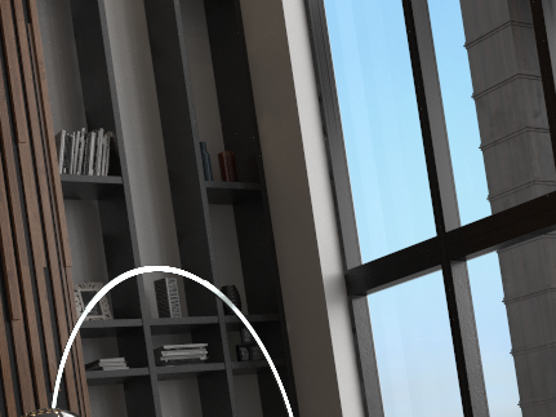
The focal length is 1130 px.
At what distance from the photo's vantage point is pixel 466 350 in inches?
234

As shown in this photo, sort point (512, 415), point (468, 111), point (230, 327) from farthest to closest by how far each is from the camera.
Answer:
point (230, 327) > point (468, 111) > point (512, 415)

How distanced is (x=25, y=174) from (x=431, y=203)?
2184 mm

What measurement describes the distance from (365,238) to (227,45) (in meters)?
1.59

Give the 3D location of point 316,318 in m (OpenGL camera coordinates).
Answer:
(0.23, -0.64, -6.72)

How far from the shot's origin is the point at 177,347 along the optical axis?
6566 millimetres

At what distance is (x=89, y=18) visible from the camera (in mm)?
6925

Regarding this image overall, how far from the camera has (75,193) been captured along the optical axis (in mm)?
6638

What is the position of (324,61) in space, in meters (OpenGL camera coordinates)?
(0.28, 0.86, -7.10)

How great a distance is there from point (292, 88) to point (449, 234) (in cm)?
148

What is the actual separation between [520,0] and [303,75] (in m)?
1.56

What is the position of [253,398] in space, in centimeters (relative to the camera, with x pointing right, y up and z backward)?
(-16, -119, -708)

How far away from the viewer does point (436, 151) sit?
6.21m

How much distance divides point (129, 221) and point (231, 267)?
95 centimetres

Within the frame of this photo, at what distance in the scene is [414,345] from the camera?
641 centimetres

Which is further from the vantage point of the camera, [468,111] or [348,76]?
[348,76]

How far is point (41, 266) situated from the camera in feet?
19.6

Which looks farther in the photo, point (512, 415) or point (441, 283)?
point (441, 283)

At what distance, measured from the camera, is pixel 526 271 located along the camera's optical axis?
5.75 m

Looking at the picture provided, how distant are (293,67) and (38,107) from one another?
1578 mm

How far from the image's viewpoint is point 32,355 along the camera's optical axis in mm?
5787

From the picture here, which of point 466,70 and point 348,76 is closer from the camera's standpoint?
point 466,70

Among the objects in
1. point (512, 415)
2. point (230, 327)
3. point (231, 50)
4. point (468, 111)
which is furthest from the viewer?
point (231, 50)
